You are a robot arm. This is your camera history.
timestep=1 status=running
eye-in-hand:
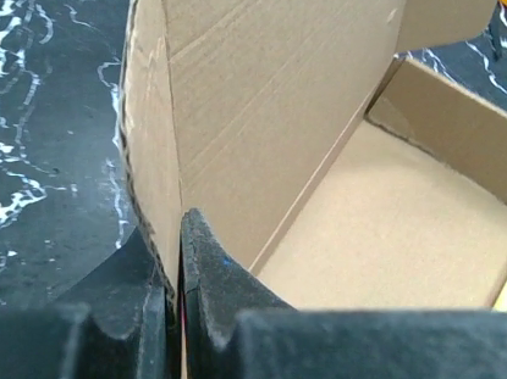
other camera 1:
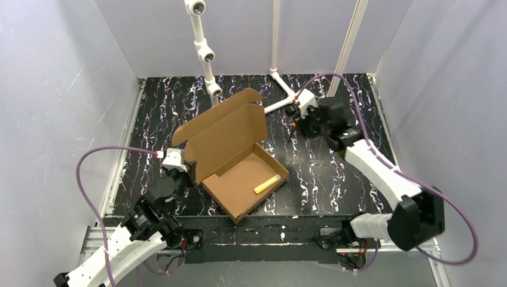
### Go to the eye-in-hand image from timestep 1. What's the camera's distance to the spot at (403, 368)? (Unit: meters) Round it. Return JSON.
{"estimate_m": 0.03}

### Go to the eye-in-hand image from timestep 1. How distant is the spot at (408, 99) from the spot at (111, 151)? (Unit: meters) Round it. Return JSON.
{"estimate_m": 0.21}

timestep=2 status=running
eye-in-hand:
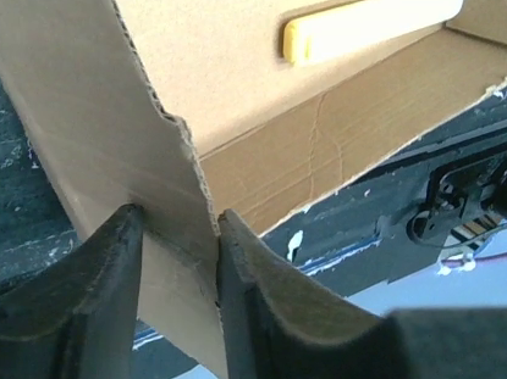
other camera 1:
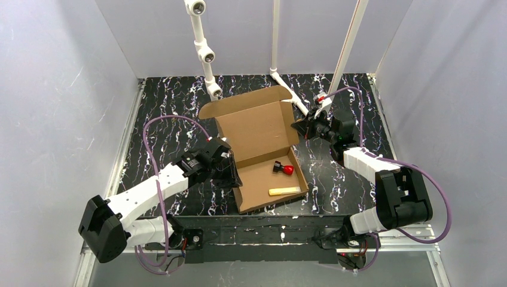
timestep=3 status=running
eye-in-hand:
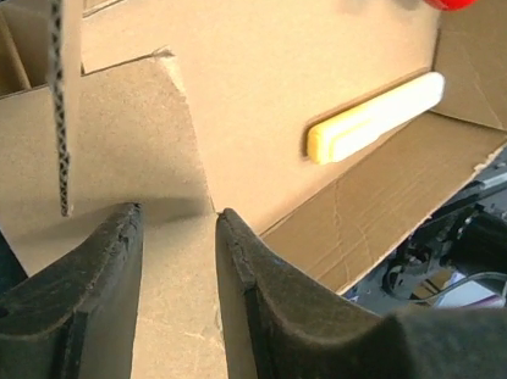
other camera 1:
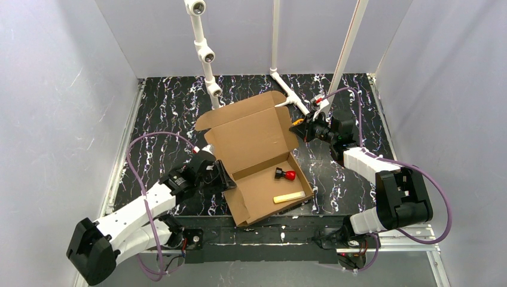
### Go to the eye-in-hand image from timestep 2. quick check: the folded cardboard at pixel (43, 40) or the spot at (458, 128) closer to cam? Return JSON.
{"estimate": "folded cardboard at pixel (43, 40)"}

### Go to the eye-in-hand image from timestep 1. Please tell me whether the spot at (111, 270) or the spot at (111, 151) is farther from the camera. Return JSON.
{"estimate": "spot at (111, 151)"}

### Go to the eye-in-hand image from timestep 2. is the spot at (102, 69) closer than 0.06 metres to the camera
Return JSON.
{"estimate": false}

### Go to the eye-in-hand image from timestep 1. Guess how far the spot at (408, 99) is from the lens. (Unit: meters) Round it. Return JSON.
{"estimate_m": 0.38}

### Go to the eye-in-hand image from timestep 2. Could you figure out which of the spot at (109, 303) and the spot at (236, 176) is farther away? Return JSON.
{"estimate": "spot at (236, 176)"}

